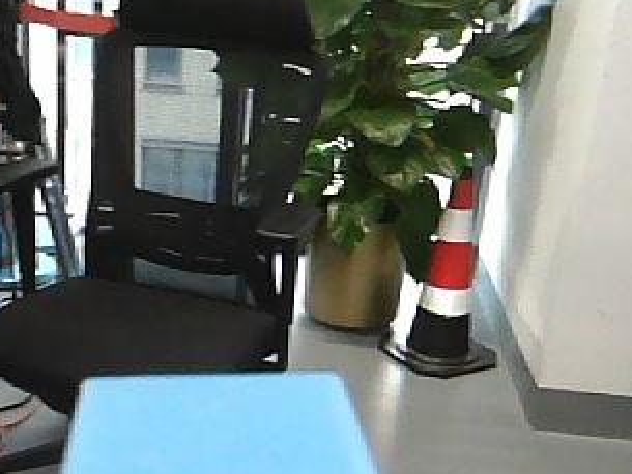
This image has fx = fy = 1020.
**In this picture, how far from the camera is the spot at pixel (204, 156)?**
2.048 m

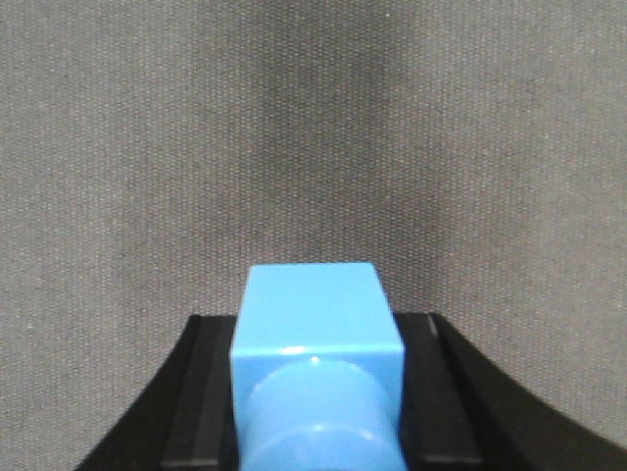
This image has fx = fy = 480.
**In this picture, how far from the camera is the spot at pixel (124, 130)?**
0.196 m

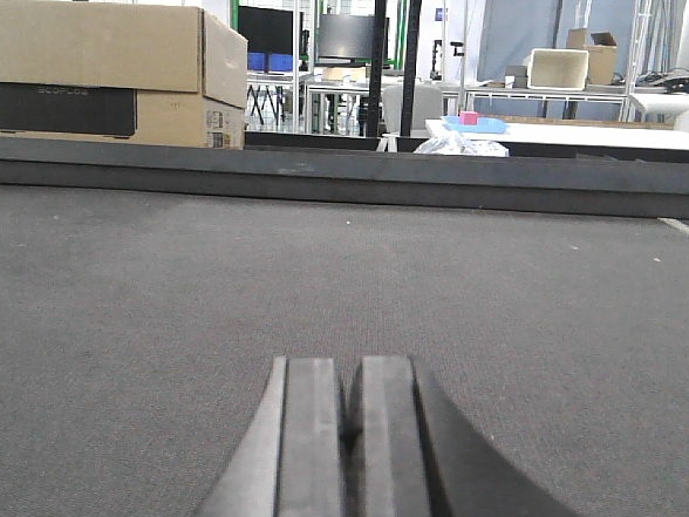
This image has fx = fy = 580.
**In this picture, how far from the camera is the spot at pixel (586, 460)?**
0.360 m

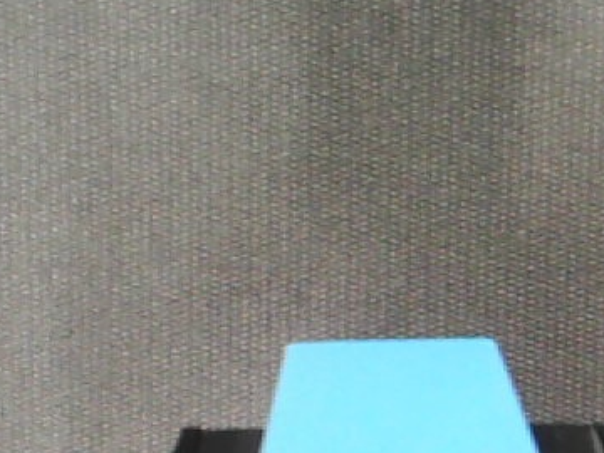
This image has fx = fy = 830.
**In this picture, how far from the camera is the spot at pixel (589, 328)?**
0.192 m

